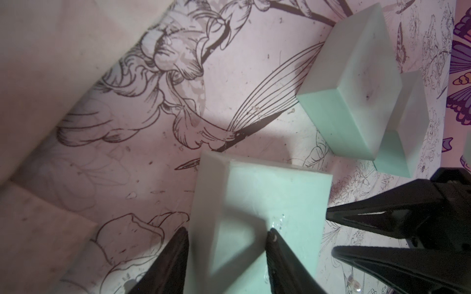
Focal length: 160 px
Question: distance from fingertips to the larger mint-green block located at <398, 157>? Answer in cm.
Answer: approximately 24.0 cm

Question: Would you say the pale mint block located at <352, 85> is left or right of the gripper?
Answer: right

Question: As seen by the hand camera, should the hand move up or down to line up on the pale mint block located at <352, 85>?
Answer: up

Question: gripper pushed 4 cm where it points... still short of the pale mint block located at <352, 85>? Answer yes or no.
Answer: yes

